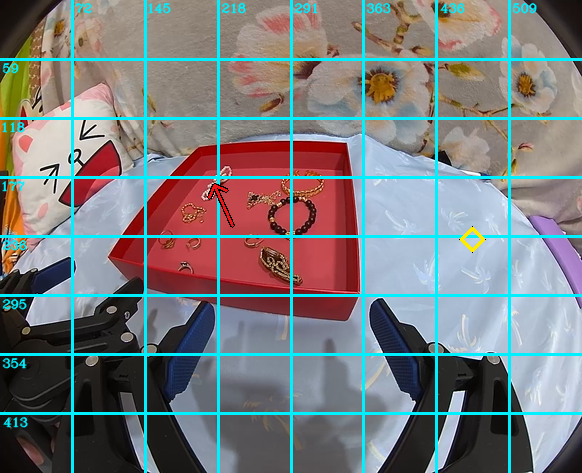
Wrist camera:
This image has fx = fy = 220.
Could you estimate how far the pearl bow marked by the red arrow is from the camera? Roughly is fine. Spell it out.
thirty-one centimetres
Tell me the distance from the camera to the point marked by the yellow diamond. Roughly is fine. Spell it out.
twenty-three centimetres
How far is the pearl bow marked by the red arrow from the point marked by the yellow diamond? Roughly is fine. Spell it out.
thirty-seven centimetres
